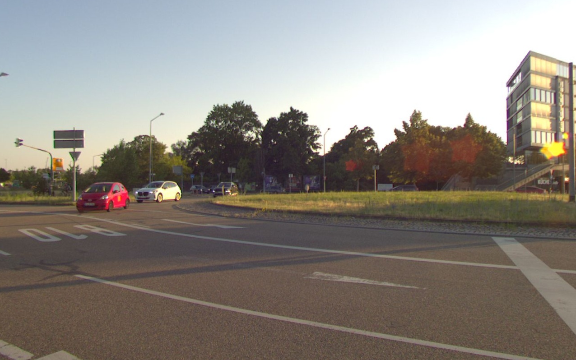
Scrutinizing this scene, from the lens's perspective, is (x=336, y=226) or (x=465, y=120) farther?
(x=465, y=120)

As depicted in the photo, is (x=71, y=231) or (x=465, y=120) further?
(x=465, y=120)

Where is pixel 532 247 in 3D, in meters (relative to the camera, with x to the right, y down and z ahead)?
(5.02, 1.35, 9.48)

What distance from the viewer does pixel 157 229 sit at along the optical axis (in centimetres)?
1369

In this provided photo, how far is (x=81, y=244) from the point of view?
10372 millimetres

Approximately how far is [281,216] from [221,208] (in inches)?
266

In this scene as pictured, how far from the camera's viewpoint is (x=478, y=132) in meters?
70.6

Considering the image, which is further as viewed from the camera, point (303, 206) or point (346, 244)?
point (303, 206)

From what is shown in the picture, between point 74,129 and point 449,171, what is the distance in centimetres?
5829

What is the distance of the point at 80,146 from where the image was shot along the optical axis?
1180 inches

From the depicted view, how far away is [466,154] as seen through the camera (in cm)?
7087

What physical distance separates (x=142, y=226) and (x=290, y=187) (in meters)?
61.8

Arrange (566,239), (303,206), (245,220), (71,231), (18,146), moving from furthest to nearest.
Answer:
1. (18,146)
2. (303,206)
3. (245,220)
4. (71,231)
5. (566,239)

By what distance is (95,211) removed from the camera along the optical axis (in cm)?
2179

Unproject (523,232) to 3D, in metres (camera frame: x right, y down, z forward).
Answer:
(5.97, 1.28, 11.71)

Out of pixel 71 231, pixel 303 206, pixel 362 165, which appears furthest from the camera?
pixel 362 165

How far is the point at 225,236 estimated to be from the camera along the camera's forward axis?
11.7 meters

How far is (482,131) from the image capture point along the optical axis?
229ft

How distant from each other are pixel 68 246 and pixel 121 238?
5.14 ft

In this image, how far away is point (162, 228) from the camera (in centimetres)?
1366

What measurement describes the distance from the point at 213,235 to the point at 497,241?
272 inches

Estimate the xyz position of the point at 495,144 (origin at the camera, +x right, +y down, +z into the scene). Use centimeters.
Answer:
(3198, -534, 7061)

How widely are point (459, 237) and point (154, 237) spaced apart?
25.0ft
